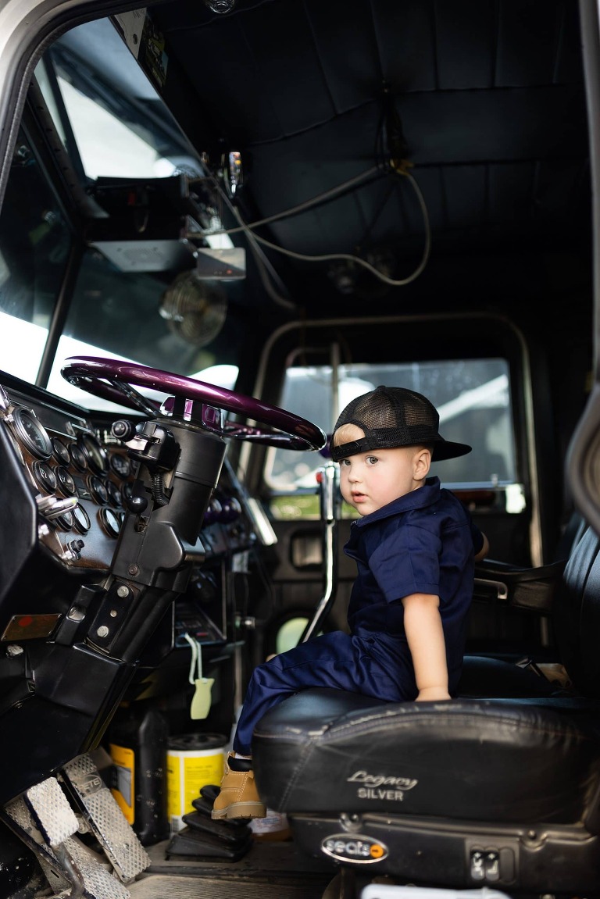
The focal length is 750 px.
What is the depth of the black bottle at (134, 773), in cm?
189.1
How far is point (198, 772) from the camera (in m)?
1.94
